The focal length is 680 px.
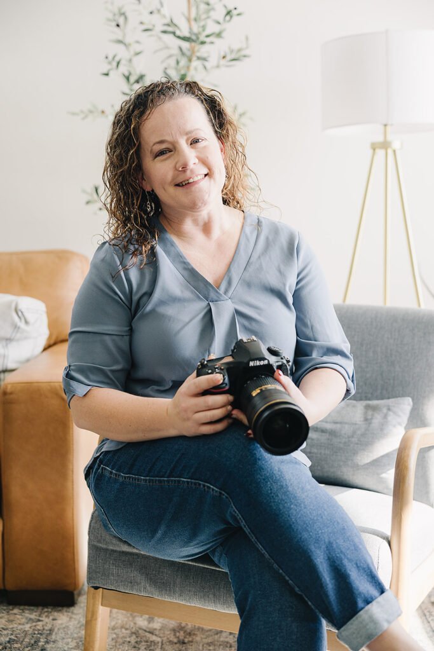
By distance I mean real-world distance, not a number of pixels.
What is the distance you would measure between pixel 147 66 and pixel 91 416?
1.72 m

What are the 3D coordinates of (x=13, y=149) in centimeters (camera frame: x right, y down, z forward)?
(-78, -67, 260)

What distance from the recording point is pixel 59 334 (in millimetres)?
2213

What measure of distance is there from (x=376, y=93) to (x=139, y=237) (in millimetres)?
990

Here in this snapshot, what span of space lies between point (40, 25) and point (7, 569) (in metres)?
1.93

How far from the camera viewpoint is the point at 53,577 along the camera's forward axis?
1719 mm

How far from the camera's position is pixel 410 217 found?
2449mm

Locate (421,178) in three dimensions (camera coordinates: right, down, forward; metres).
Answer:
(0.73, -0.52, 2.42)

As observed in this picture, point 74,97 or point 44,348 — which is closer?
point 44,348

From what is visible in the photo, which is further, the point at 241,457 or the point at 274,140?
the point at 274,140

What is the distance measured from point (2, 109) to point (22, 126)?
4.0 inches

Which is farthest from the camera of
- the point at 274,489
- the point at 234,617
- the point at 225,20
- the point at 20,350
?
the point at 225,20

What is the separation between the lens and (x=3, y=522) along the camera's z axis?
5.60 ft

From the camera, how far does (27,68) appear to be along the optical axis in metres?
2.57

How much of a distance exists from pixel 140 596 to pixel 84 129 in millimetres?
1816

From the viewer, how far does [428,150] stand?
241 centimetres

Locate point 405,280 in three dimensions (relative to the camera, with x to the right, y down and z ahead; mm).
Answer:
(688, -164, 2484)

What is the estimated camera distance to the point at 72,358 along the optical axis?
1.24 m

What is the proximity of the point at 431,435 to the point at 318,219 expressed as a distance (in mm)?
1338

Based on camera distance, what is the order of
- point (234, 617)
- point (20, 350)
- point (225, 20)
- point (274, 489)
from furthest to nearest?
1. point (225, 20)
2. point (20, 350)
3. point (234, 617)
4. point (274, 489)

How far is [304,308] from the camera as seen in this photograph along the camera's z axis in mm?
1339

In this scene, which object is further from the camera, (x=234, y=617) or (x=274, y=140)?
(x=274, y=140)

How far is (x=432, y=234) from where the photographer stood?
2439mm
